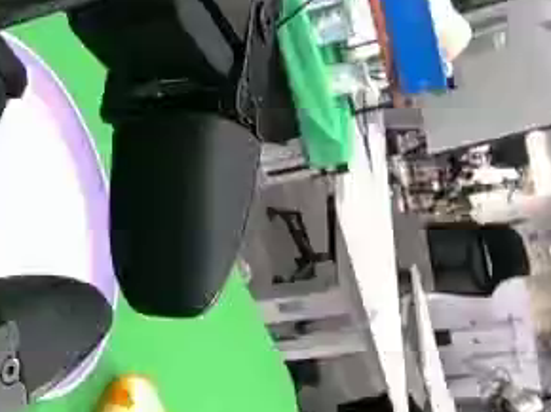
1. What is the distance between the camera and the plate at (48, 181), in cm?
Roughly 44.1 cm from the viewpoint.
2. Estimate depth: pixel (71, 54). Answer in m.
Close to 0.519 m.
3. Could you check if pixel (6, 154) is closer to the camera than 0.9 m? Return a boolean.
True
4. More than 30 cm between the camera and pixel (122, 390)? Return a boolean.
True
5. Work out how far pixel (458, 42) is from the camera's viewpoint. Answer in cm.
About 123.4 cm from the camera.
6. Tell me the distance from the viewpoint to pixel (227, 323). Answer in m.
It's roughly 0.741 m from the lens.
